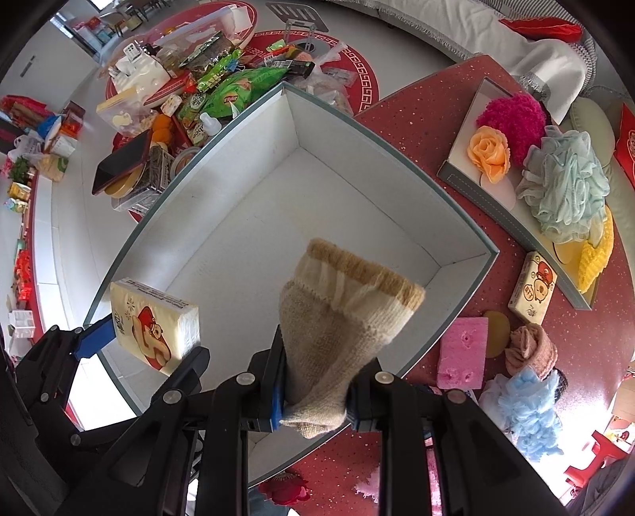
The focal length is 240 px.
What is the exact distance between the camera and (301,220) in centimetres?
24.1

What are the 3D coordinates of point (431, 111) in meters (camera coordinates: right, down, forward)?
(0.155, -0.206, 0.237)

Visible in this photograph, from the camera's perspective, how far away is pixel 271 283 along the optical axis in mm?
239

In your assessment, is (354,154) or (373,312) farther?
(354,154)

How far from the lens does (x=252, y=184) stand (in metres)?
0.241

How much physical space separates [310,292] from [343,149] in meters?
0.151

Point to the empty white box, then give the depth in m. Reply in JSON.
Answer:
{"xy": [254, 238], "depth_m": 0.245}

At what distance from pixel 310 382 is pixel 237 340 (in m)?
0.174

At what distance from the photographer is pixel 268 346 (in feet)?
0.766

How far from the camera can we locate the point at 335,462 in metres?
0.215

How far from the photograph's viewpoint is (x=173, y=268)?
0.771ft

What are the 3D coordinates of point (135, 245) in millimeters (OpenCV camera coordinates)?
(-144, -21, 162)

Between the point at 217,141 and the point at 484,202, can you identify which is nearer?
the point at 217,141

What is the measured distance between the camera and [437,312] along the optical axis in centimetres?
14.8

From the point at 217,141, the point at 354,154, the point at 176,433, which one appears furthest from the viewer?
the point at 354,154

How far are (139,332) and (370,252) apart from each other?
205mm

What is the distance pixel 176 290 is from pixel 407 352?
243 mm

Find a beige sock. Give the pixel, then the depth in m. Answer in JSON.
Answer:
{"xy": [341, 322], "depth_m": 0.081}

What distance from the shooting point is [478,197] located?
8.08 inches
